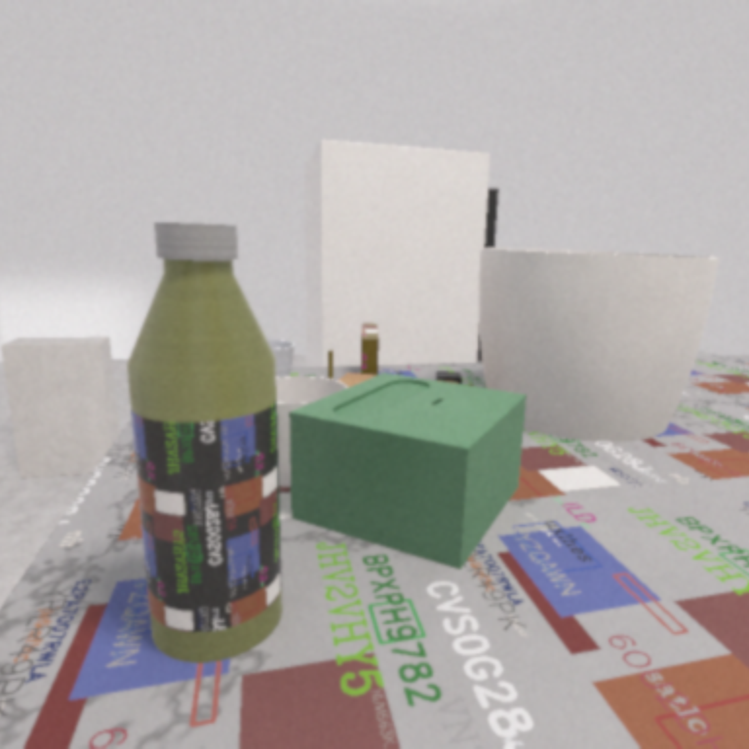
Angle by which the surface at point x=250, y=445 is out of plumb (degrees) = 0
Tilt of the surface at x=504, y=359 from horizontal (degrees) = 81
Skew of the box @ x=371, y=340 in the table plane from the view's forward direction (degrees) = 1
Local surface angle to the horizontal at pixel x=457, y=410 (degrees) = 0
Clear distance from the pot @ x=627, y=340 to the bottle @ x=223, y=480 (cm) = 29
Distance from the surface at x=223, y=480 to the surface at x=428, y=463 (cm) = 12
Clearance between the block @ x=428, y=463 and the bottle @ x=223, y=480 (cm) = 6
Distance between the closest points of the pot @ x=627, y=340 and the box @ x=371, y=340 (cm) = 12
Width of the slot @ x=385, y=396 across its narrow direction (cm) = 3
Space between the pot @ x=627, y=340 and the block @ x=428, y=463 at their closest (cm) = 11
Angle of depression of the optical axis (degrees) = 14
